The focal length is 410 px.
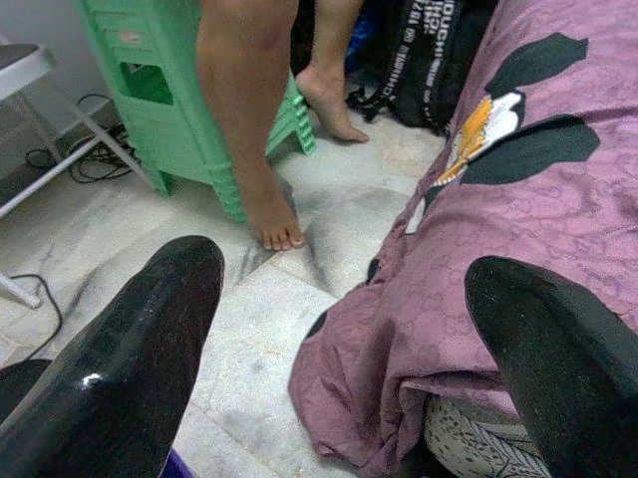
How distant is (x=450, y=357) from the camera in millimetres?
204

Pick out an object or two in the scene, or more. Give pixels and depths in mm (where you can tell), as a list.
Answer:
- black bag (428,60): 945 mm
- green stool (159,89)

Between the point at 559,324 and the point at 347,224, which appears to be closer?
the point at 559,324

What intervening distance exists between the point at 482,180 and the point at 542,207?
59 millimetres

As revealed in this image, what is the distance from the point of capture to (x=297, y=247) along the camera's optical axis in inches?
33.10

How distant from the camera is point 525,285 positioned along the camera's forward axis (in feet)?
0.256

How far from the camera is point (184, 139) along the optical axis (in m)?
0.809

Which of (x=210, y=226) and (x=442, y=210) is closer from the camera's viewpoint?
(x=442, y=210)

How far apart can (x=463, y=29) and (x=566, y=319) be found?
100.0cm

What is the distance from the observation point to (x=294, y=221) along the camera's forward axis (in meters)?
0.842

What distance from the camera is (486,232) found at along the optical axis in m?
0.246

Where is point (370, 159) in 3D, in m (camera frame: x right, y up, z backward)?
(0.121, 0.190, -0.983)

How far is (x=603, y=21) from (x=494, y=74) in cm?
10.5

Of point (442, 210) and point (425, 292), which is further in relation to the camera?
point (442, 210)

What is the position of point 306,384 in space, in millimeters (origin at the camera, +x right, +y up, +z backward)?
(-21, -219, -595)

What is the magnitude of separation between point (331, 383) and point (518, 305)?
506 millimetres

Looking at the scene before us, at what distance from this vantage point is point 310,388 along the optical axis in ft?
1.899

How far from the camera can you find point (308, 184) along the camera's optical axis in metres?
0.959
